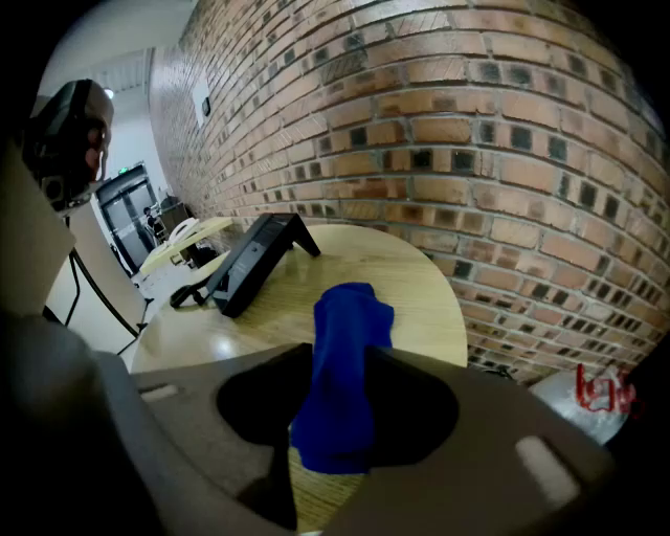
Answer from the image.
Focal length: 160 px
Looking at this photo, what's the depth of the point at <250, 262>? I need it in millimeters.

227 millimetres.

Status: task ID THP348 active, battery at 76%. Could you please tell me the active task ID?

The active task ID is THP348.

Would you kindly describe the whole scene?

A gripper is holding a piece of blue fabric over a round, light wooden table, which also has a black device standing on it. A brick wall curves across the view behind the table. On the left, a room with a doorway and more furniture can be seen in the background.

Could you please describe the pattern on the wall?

The wall has rows of tan and reddish-brown bricks with smaller dark bricks scattered among them.

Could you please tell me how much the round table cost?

I'm sorry, but I can't tell what the table cost from a photo.

Guess how far point <427, 332> is from the lens. I need it in millimeters.

153 millimetres.

